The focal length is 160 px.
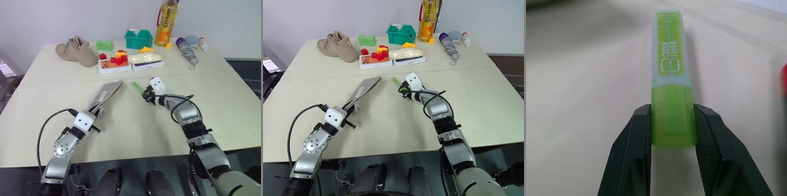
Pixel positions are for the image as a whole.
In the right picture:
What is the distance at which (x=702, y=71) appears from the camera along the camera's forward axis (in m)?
0.132

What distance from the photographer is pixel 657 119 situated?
3.30 inches

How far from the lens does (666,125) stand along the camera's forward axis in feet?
0.267

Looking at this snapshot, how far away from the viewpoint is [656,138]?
8.0 centimetres

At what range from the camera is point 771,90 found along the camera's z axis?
123 mm

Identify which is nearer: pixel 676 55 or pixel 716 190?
pixel 716 190

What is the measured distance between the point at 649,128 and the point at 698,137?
25 millimetres

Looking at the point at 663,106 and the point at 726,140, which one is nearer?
the point at 726,140

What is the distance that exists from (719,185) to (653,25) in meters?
0.114

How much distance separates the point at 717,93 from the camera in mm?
120

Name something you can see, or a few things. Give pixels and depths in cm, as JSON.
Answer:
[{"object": "highlighter", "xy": [671, 78], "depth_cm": 9.6}]

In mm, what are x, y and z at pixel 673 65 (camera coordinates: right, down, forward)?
(12, -20, 101)

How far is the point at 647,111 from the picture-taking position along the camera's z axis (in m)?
0.081

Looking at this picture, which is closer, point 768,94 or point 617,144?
point 617,144

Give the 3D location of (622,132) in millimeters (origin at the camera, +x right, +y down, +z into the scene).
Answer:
(-14, 15, 69)

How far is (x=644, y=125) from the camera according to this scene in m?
0.069

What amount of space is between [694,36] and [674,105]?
0.099 metres
